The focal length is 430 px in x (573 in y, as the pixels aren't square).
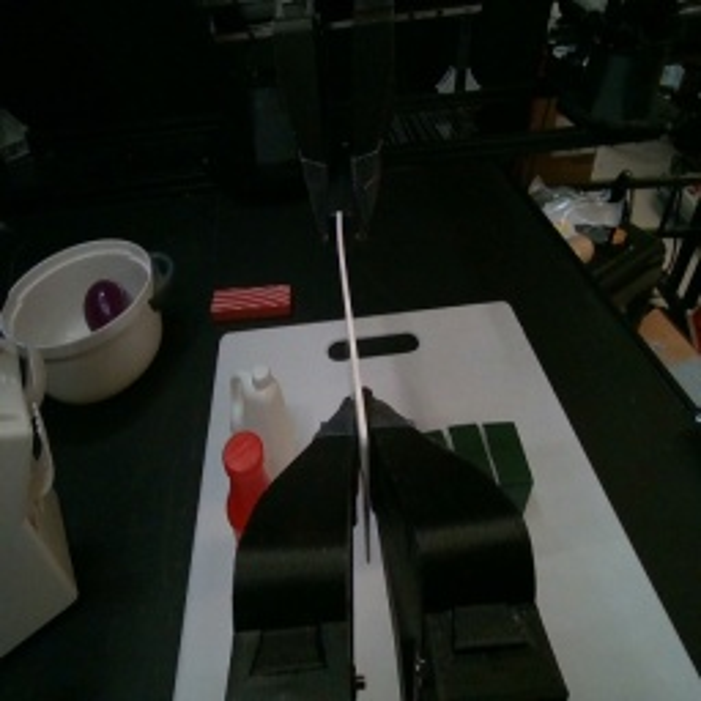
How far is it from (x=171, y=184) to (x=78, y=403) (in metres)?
0.317

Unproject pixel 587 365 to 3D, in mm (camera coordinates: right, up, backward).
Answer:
(212, -8, -385)

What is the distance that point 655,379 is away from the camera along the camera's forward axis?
0.374 m

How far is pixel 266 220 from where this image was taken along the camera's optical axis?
54.1 centimetres

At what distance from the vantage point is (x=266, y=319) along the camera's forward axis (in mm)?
432

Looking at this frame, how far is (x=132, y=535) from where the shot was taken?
300 mm

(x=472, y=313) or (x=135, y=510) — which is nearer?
(x=135, y=510)

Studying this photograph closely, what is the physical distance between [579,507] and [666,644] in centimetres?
7.4

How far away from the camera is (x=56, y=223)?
55.4 centimetres

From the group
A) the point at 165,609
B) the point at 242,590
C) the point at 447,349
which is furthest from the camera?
the point at 447,349

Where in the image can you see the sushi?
(472, 453)

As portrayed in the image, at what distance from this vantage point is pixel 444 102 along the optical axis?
72.8 cm

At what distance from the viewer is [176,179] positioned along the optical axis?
60.2 centimetres

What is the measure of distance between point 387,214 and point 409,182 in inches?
2.89

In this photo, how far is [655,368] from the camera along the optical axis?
38.1cm

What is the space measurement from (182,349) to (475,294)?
0.972 ft

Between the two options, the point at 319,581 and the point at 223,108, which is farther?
the point at 223,108

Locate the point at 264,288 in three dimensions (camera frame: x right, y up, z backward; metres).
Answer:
(-0.091, 0.050, -0.445)
